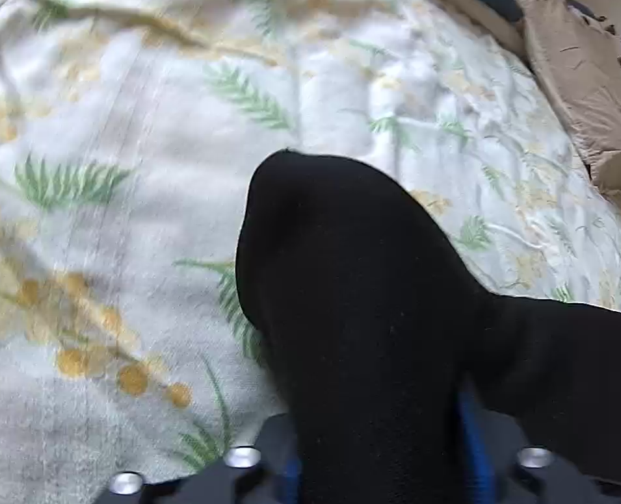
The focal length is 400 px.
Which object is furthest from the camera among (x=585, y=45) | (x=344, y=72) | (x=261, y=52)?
(x=585, y=45)

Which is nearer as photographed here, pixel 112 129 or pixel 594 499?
pixel 594 499

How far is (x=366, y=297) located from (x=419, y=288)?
1.6 centimetres

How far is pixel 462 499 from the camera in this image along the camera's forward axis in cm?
7.7

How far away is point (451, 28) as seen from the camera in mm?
496

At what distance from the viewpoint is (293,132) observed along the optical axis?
0.18 metres

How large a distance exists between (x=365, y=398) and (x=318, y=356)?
0.050 ft

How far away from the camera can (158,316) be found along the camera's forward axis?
109 millimetres

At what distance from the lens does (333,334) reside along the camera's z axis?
0.10 metres

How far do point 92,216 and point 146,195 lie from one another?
0.070 ft

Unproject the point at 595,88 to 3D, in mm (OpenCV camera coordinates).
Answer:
(486, -311, 539)

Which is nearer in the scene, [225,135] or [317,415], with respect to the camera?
[317,415]

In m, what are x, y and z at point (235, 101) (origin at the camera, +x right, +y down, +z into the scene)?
(-0.036, -0.067, 0.171)

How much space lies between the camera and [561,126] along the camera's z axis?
1.857ft

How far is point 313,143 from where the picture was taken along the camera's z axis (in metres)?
0.19

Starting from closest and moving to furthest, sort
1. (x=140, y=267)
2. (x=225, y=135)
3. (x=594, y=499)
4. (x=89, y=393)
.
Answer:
(x=594, y=499) → (x=89, y=393) → (x=140, y=267) → (x=225, y=135)

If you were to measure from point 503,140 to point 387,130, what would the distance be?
198 mm

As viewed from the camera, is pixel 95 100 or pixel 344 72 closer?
pixel 95 100

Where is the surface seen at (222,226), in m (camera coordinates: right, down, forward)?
(-0.030, -0.009, 0.136)

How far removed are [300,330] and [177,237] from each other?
0.05 metres

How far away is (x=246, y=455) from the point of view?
80mm

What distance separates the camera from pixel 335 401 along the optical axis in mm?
90

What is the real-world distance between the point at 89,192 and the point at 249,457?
90 mm
